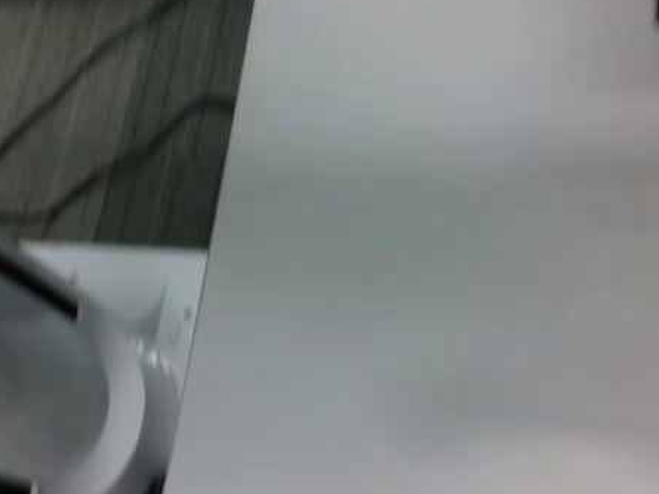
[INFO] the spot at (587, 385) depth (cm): 30.0
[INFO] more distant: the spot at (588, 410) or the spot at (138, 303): spot at (138, 303)
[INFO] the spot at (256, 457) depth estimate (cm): 31.2
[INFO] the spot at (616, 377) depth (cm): 29.9
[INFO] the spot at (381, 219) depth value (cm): 33.8
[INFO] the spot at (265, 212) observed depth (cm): 35.0
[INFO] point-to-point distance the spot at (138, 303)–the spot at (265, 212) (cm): 65.9
